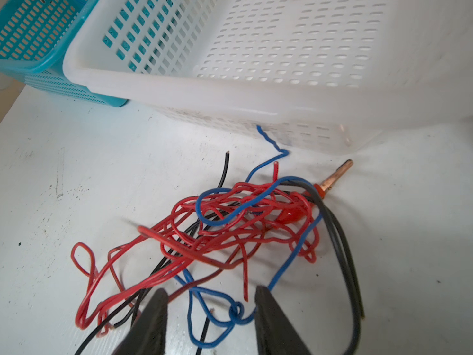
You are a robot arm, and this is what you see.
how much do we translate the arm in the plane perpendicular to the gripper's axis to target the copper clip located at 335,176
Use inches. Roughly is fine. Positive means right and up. (+4, +1)
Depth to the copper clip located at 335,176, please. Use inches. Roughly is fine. 6
